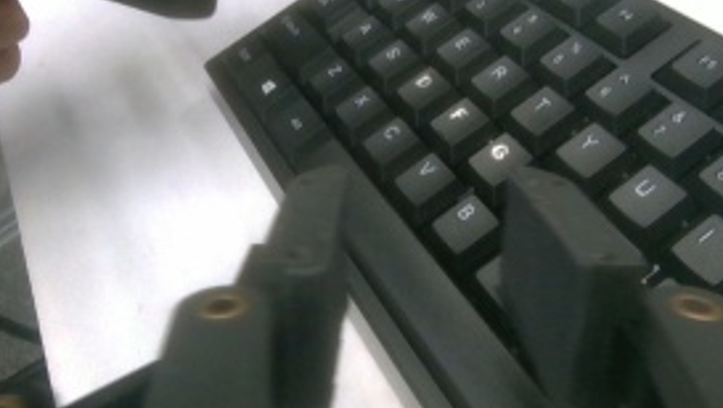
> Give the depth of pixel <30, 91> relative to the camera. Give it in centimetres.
28.2 cm
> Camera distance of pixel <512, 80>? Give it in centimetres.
16.9 cm
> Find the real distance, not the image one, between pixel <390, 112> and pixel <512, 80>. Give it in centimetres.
3.9 cm
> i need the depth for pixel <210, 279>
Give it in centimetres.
19.1 cm
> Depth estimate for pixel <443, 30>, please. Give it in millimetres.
191 mm
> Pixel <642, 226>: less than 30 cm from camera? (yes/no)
Yes
